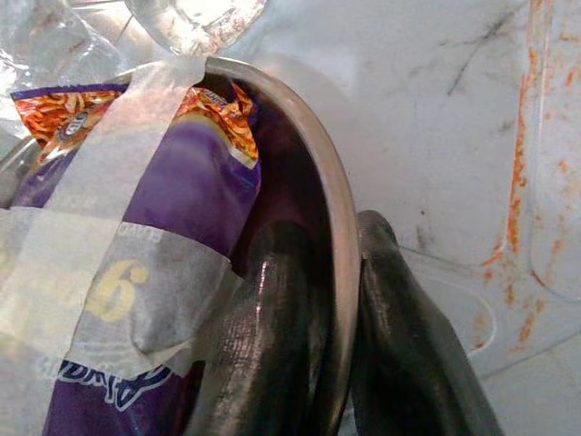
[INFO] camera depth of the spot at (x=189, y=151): 4.0 inches
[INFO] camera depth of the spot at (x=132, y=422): 3.2 inches
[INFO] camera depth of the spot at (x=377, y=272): 2.7 inches
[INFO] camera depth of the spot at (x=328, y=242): 3.2 inches
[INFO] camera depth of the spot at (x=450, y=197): 4.1 inches
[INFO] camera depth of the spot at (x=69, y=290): 3.4 inches
